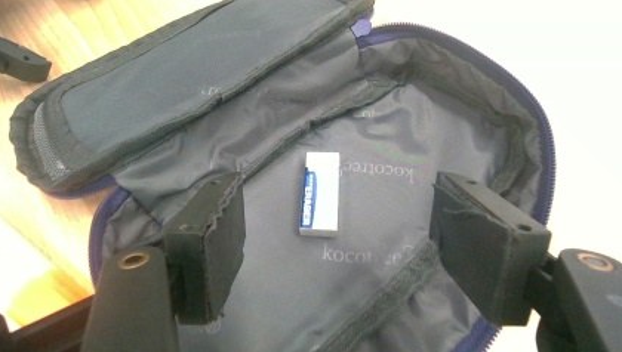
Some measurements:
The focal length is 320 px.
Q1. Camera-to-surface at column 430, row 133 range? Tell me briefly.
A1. 18.2 cm.

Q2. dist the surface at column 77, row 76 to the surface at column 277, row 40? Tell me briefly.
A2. Around 13.0 cm, point to point.

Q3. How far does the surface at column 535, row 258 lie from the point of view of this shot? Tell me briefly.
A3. Depth: 6.9 cm.

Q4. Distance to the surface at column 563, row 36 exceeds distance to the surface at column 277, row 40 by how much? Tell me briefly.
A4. 5.6 cm more distance.

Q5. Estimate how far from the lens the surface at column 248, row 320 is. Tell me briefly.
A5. 13.9 cm.

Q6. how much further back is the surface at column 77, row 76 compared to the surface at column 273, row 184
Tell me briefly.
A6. Something like 2.9 cm.

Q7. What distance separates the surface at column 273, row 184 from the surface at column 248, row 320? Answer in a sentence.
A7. It's about 6.7 cm.

